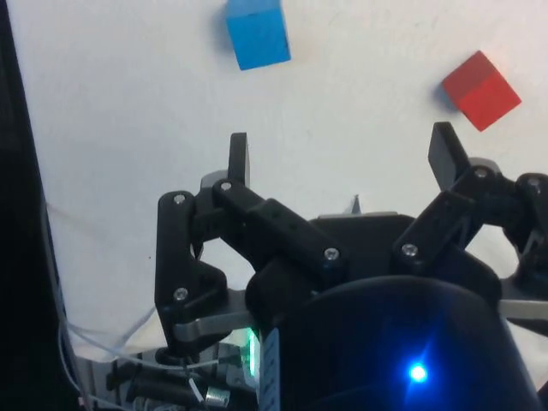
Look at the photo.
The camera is 51.4 cm above the work surface.
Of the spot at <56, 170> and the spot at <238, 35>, the spot at <56, 170> is lower.
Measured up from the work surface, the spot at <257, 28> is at 5.4 cm.
